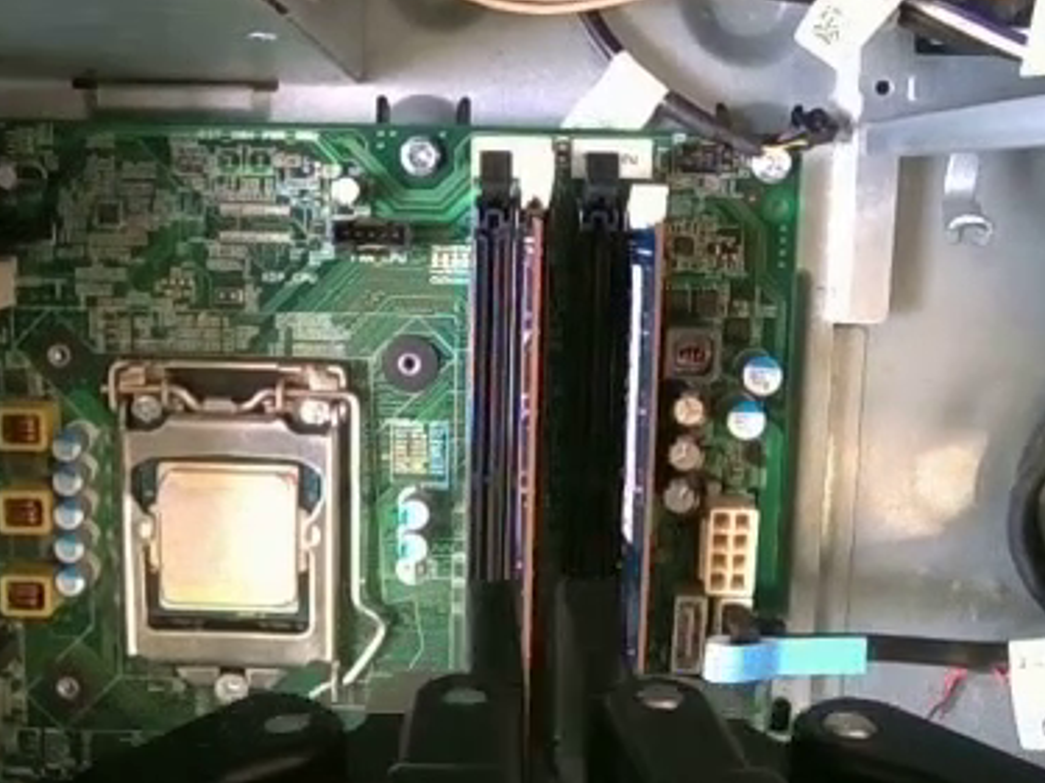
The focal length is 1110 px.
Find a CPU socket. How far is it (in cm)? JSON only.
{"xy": [241, 452], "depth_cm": 23.2}
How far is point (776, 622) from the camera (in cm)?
23.3
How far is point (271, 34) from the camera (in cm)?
16.0
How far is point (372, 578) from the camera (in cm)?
24.0
